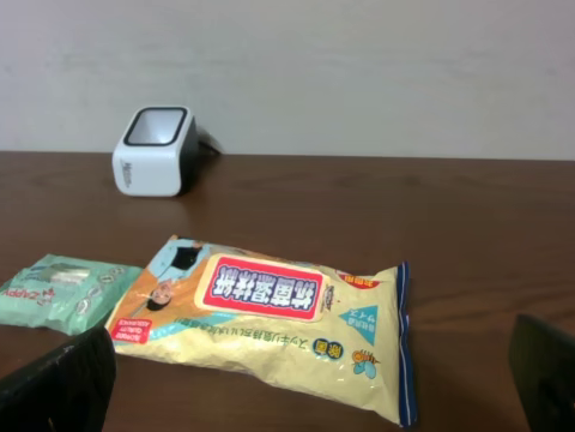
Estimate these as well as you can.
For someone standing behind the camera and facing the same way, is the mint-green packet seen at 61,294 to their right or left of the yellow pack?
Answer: left
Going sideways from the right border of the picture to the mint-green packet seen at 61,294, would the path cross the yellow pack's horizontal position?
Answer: yes
